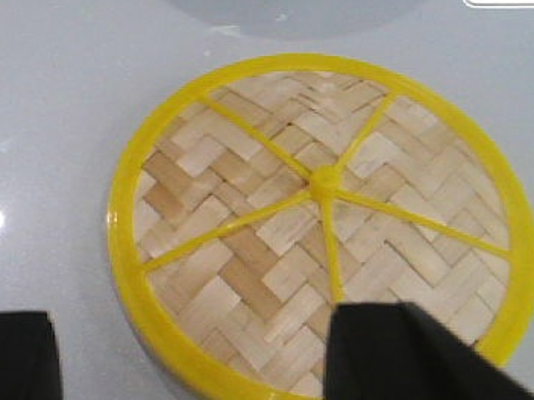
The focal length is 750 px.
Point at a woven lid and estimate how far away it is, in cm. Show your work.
Location: (298, 184)
Endpoints: (129, 313), (501, 155)
Size in the image = √((501 − 129)² + (313 − 155)²) = 404 px
Physical size ≈ 21.8 cm
Depth = focal length × physical size / size in the image = 750 × 21.8 / 404 = 40.5 cm
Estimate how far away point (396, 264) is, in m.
0.357
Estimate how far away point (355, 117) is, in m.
0.407
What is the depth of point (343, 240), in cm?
36.0
